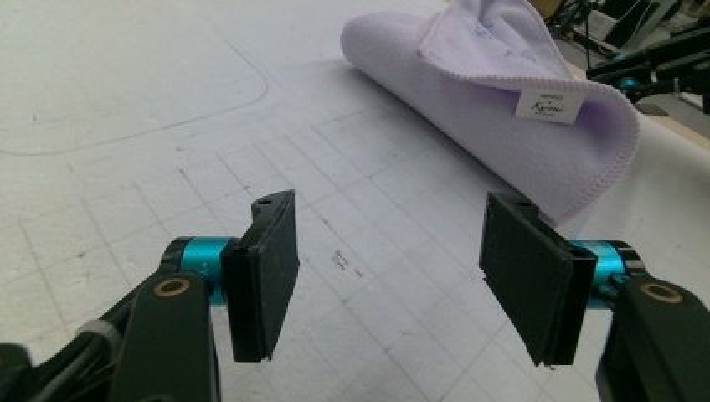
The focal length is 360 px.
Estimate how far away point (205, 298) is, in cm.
6.2
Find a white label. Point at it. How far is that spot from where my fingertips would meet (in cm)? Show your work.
Where the fingertips would meet: at (386, 225), depth ≈ 11.4 cm
White label: at (551, 106), depth ≈ 18.2 cm
Forward = object depth - fingertip depth = 18.2 - 11.4 = 6.8 cm
Right of the fingertips ≈ 8.9 cm
Down from the fingertips ≈ -5.5 cm
Distance = sqrt(forward^2 + right^2 + down^2) = sqrt(6.8^2 + 8.9^2 + (-5.5)^2) = 12.5 cm
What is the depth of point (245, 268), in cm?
6.8
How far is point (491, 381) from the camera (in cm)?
13.5
